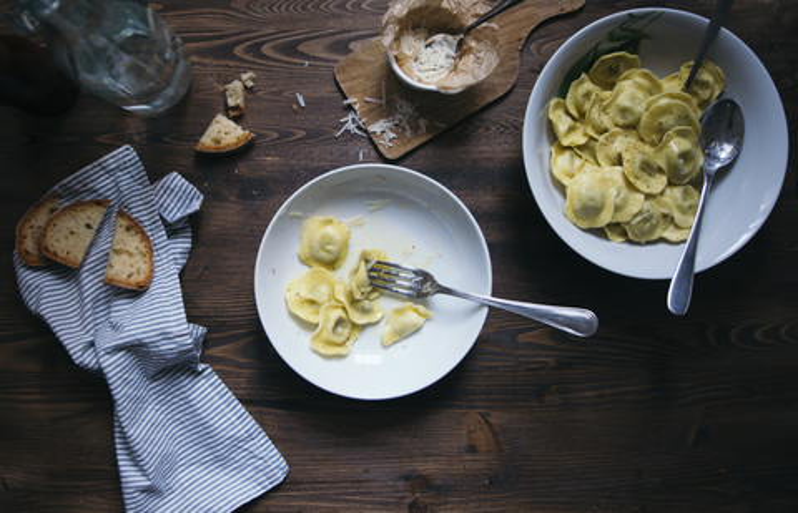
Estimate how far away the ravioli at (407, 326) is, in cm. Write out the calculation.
Edges: (381, 341), (429, 311)
True size ≈ 5.3 cm
Size in pixels = sqrt((429 - 381)^2 + (341 - 311)^2) = 57 px
Focal length ≈ 810 px
Distance = focal length * true size / size in pixels = 810 * 5.3 / 57 = 75.3 cm
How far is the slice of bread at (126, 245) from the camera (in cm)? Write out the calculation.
Edges: (127, 213), (114, 286)
True size ≈ 6.9 cm
Size in pixels = sqrt((127 - 114)^2 + (286 - 213)^2) = 74 px
Distance = focal length * true size / size in pixels = 810 * 6.9 / 74 = 75.5 cm
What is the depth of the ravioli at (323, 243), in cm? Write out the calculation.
Edges: (323, 216), (323, 268)
True size ≈ 4.9 cm
Size in pixels = 268 - 216 = 52 px
Distance = focal length * true size / size in pixels = 810 * 4.9 / 52 = 76.3 cm
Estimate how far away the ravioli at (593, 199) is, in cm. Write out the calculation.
Edges: (592, 170), (592, 229)
True size ≈ 5.3 cm
Size in pixels = 229 - 170 = 59 px
Distance = focal length * true size / size in pixels = 810 * 5.3 / 59 = 72.8 cm
